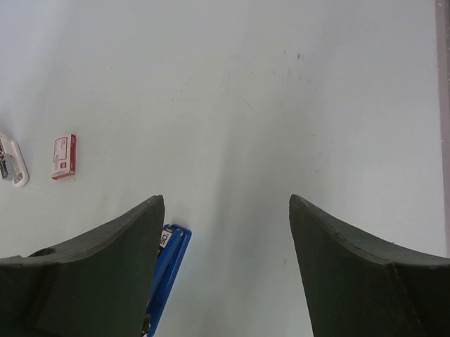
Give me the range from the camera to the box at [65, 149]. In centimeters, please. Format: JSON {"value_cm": 46.8}
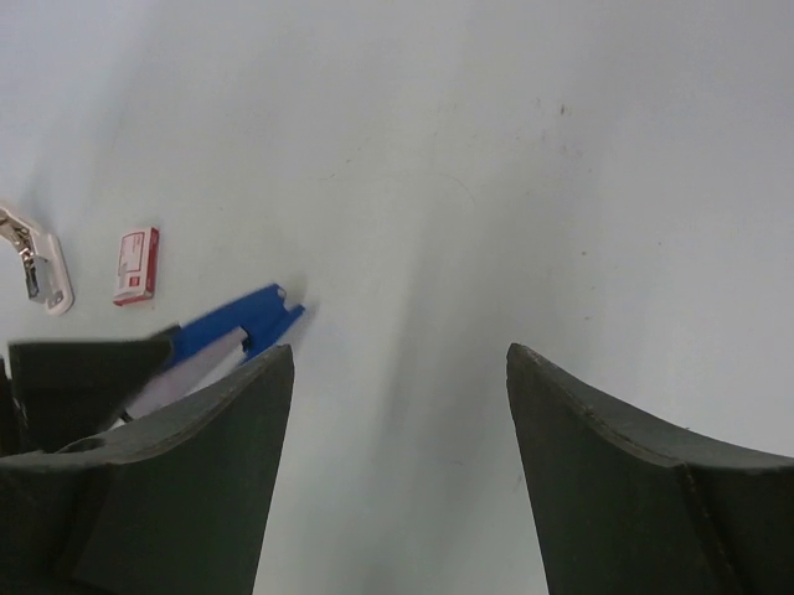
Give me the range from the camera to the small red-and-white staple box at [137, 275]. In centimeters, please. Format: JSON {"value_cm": 46.4}
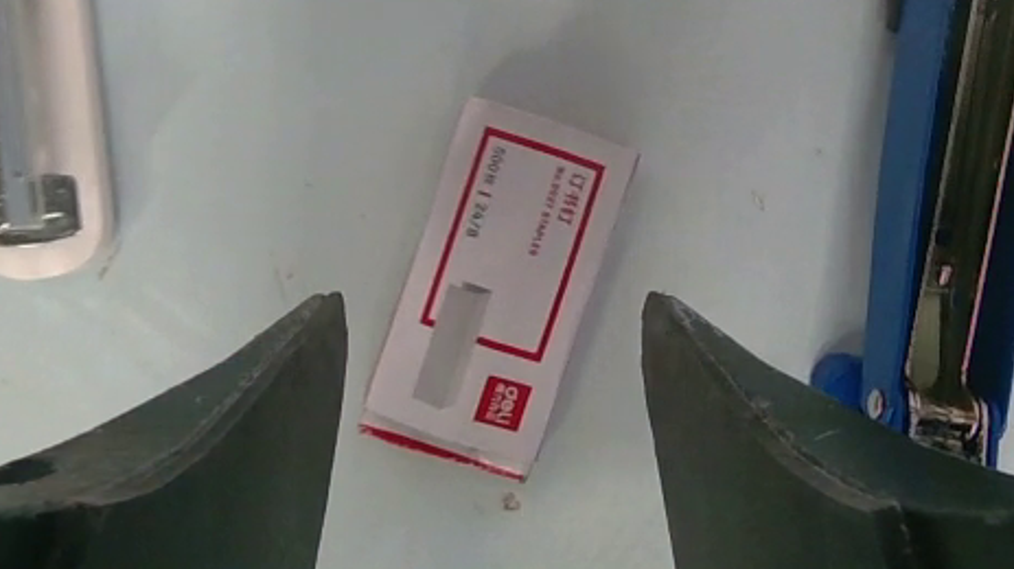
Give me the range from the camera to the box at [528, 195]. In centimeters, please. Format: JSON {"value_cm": 17.6}
